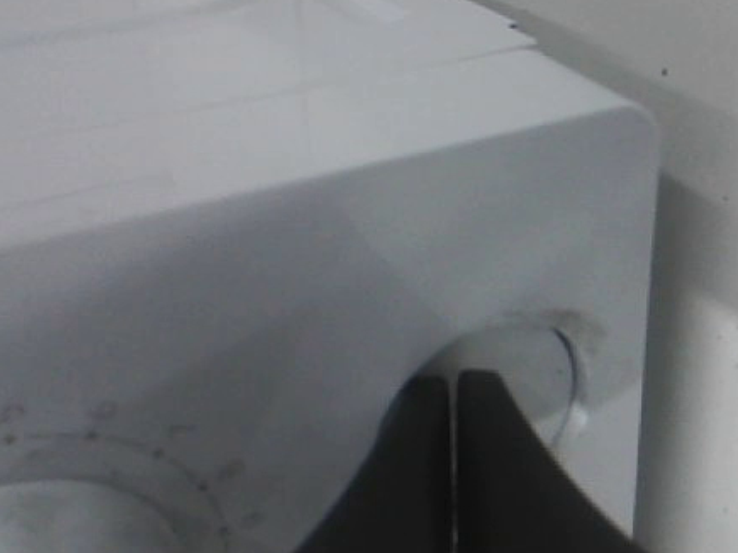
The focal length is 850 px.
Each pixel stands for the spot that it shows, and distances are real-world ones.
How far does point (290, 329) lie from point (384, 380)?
15mm

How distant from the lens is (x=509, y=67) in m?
0.126

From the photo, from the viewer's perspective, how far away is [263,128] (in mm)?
111

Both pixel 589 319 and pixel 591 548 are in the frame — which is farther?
pixel 589 319

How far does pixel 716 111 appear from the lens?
0.403 feet

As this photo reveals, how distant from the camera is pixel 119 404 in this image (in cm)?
9.7

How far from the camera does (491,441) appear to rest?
0.097m

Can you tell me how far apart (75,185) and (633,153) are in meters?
0.071

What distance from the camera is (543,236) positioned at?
11.2cm

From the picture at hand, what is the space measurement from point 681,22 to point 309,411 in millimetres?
80

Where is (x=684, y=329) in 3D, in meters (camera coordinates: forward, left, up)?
(0.141, -0.053, -0.009)

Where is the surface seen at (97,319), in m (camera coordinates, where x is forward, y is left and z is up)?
(0.093, 0.029, -0.004)

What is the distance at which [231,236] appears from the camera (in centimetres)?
9.6

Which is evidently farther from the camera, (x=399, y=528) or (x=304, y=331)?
(x=304, y=331)

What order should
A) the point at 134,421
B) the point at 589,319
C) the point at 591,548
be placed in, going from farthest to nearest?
the point at 589,319
the point at 134,421
the point at 591,548

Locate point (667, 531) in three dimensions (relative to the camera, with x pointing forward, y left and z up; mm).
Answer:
(160, -56, -48)

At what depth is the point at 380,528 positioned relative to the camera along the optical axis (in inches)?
3.21

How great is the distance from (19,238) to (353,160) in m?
0.037

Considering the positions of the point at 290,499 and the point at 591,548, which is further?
the point at 290,499

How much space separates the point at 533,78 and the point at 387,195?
3.4 cm

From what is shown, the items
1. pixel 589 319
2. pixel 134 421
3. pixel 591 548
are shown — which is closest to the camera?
pixel 591 548

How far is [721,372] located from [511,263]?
1.89 inches

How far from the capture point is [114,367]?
0.096 m
